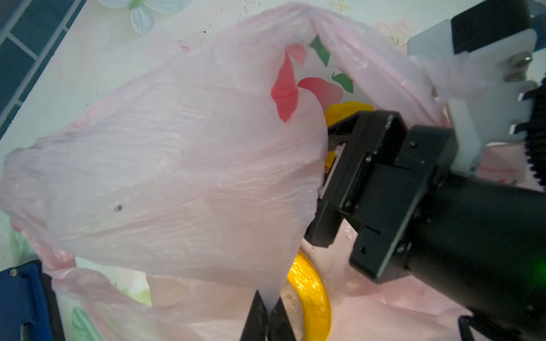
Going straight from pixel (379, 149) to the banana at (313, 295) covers 15.7 centimetres.
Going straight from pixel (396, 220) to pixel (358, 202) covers 1.8 centimetres.
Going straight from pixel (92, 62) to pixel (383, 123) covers 32.1 centimetres.
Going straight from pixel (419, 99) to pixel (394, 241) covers 6.7 centimetres.
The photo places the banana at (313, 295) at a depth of 19.2 centimetres.
